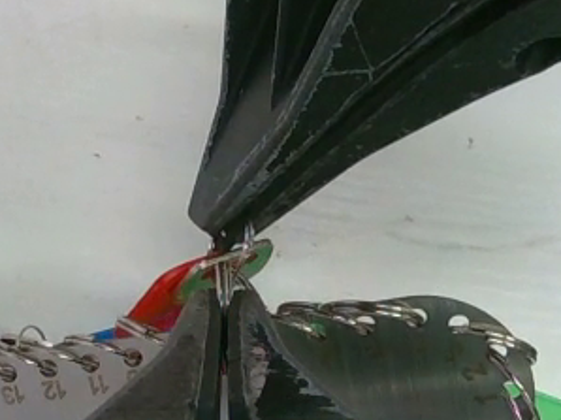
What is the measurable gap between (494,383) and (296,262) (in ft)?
0.28

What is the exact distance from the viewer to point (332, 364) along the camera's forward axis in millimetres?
161

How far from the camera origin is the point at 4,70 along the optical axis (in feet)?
0.87

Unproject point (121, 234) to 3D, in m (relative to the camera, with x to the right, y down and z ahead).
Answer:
(-0.051, 0.008, 0.234)

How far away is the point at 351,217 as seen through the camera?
243 millimetres

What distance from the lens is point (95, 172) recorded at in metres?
0.24

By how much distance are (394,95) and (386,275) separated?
0.385 ft

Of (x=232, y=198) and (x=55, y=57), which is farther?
(x=55, y=57)

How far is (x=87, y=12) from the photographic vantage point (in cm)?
28.1

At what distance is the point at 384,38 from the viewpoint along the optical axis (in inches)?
4.44

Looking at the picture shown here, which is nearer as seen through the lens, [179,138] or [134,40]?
[179,138]

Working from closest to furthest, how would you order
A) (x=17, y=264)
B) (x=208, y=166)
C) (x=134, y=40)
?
1. (x=208, y=166)
2. (x=17, y=264)
3. (x=134, y=40)

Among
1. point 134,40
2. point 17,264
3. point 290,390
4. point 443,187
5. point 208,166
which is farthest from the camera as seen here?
point 134,40

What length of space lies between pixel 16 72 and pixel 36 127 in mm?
27

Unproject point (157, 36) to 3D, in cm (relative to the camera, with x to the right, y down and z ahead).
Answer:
(-4.7, -6.6, 27.7)

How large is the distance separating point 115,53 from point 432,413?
179mm

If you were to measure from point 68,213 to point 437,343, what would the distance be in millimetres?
129

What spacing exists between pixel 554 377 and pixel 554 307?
2.3 centimetres

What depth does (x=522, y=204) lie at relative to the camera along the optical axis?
0.819 ft

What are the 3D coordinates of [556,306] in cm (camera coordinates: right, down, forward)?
(8.5, 3.0, 23.2)

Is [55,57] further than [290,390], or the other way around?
[55,57]

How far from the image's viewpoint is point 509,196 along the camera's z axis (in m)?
0.25

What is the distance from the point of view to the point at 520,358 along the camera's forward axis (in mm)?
168
